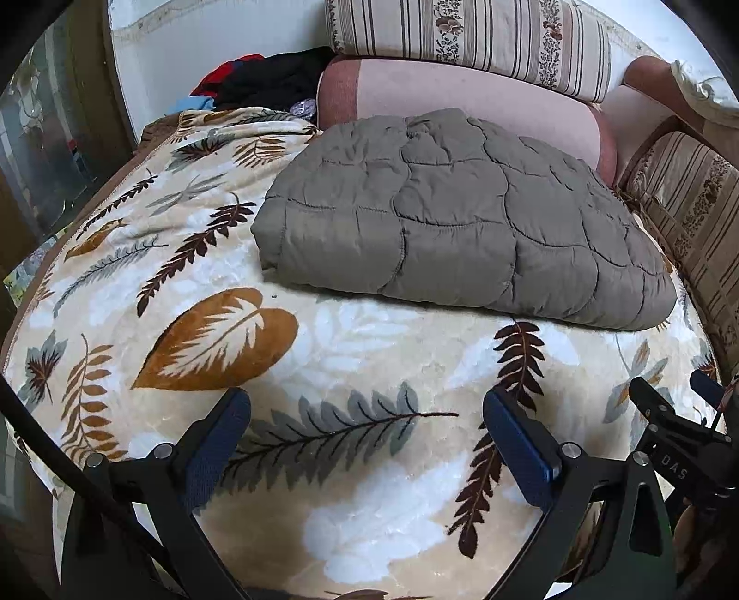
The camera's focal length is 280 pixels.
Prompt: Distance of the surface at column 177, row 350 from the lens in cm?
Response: 22.5

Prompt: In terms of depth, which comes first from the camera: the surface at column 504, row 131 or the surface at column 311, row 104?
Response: surface at column 504, row 131

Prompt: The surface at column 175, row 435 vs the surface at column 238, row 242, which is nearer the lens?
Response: surface at column 175, row 435

